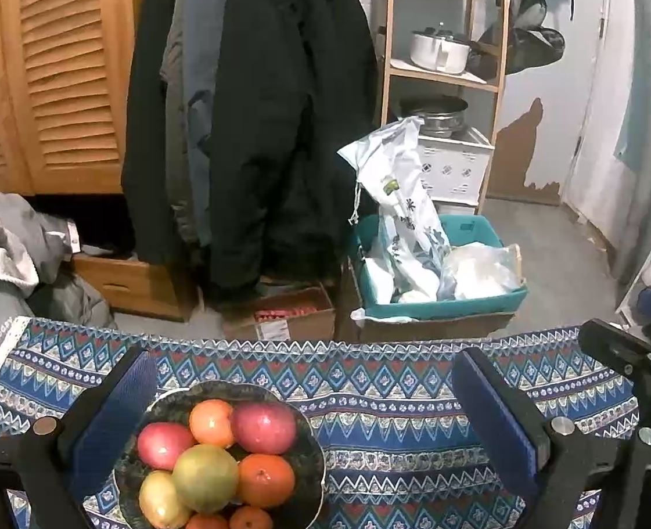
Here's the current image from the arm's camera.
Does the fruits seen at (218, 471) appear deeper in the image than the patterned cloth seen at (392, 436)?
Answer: No.
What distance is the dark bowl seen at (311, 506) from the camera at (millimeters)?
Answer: 308 mm.
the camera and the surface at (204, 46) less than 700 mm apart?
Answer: Yes.
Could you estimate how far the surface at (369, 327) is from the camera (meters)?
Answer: 0.656 m.
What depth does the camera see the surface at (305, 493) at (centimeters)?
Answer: 32.9 cm.
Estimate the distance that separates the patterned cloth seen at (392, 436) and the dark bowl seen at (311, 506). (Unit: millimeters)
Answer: 148 mm.
